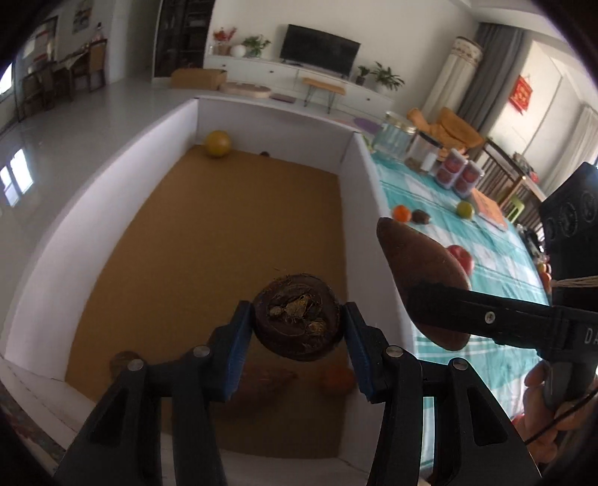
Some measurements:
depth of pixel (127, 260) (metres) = 0.21
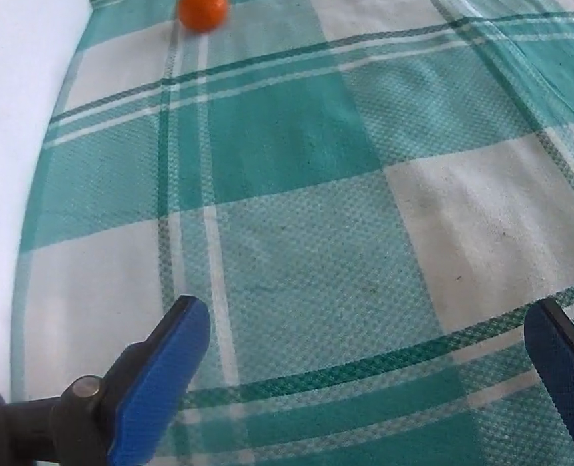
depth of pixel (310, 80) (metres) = 0.21
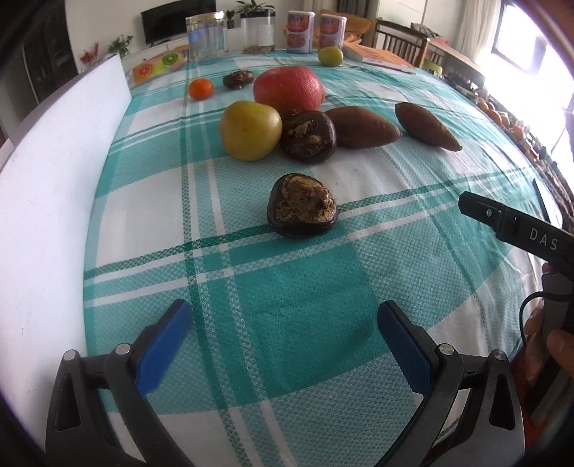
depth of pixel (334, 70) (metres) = 0.33
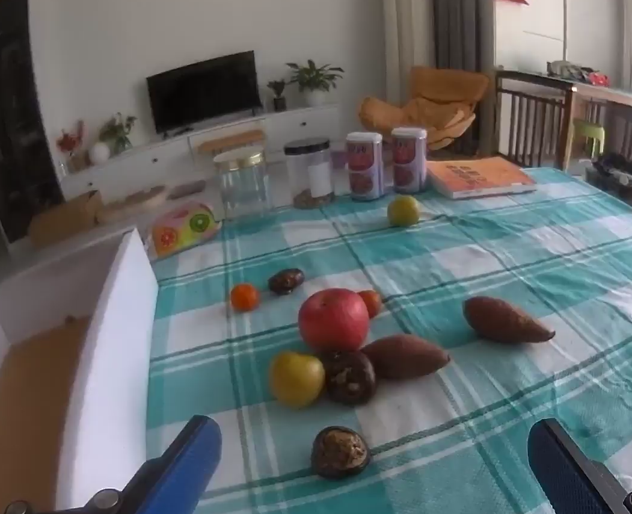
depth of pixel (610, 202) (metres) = 0.59
